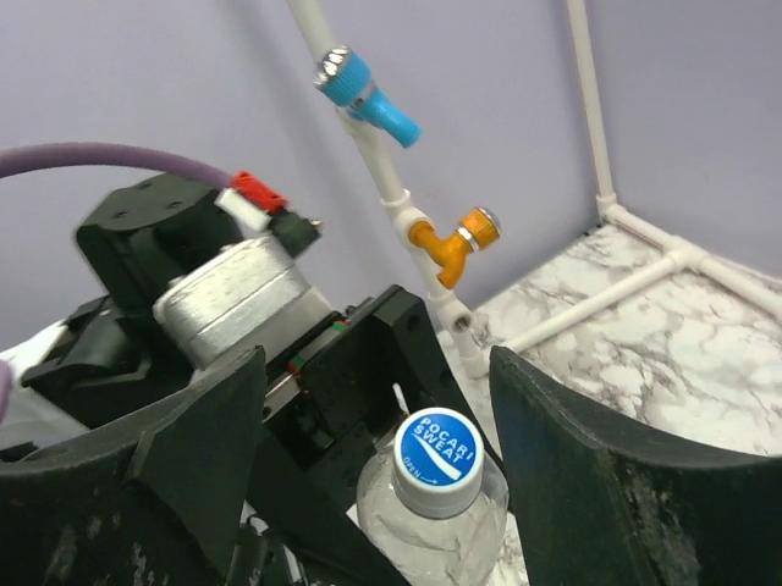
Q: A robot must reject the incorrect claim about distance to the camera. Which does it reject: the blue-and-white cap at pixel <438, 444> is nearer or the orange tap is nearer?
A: the orange tap is nearer
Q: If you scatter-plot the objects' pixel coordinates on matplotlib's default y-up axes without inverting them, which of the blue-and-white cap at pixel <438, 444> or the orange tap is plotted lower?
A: the orange tap
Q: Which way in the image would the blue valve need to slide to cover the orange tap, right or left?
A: right
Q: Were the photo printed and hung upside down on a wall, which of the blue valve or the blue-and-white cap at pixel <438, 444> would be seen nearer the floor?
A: the blue valve
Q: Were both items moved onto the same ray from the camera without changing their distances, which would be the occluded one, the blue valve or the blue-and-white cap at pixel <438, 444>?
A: the blue valve
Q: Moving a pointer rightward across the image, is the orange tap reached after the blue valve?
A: yes
